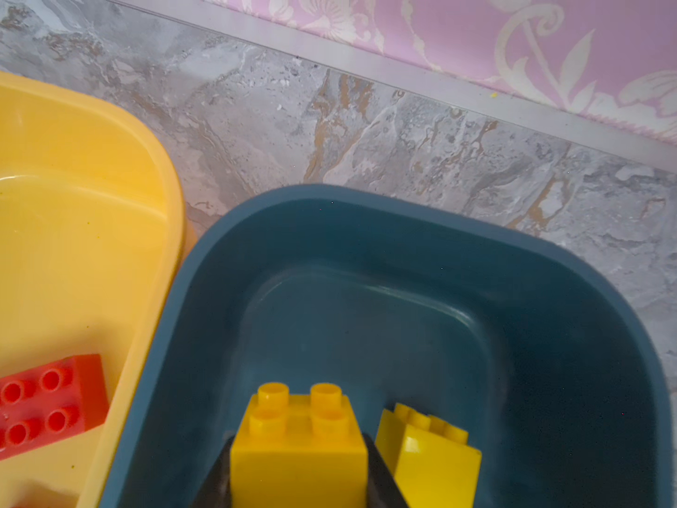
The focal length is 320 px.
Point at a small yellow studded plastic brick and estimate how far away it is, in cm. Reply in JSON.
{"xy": [297, 490], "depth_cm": 7.4}
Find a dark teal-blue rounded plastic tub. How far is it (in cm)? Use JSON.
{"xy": [333, 203], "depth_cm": 11.1}
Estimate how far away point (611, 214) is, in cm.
18.2
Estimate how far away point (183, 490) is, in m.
0.137
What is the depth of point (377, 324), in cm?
16.3
